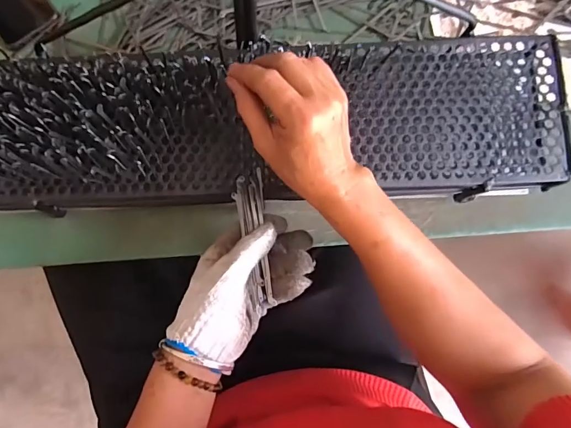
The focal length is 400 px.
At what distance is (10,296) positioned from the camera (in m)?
1.01

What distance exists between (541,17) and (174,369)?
56.4 cm

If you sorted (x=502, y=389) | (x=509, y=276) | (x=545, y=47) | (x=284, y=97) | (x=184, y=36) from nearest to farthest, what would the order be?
(x=284, y=97) < (x=502, y=389) < (x=545, y=47) < (x=184, y=36) < (x=509, y=276)

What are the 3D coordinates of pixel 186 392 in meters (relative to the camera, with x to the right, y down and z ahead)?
(-0.077, 0.139, 0.305)

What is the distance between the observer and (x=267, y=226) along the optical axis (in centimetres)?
34.9

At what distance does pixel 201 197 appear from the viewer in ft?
1.26

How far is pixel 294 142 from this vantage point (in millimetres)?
286

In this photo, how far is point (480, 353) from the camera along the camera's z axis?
12.89 inches

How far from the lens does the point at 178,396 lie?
0.30m

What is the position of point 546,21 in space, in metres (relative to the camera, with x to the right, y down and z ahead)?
(0.306, -0.228, 0.507)

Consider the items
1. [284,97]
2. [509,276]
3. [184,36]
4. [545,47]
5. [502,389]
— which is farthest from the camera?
[509,276]

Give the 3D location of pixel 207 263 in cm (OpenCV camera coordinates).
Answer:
(-6.6, 4.2, 33.6)

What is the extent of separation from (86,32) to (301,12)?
10.38 inches

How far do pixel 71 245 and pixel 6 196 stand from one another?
0.10 metres

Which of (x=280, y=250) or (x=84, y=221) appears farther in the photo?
(x=84, y=221)

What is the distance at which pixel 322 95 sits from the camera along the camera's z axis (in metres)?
0.28

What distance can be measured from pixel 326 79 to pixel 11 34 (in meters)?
0.41

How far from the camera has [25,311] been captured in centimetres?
101.5

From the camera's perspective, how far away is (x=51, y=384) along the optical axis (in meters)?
1.02

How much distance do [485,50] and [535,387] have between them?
30.6cm

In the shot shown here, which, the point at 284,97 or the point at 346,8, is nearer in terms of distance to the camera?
the point at 284,97

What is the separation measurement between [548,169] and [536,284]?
34.14 inches

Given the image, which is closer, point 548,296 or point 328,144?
point 328,144
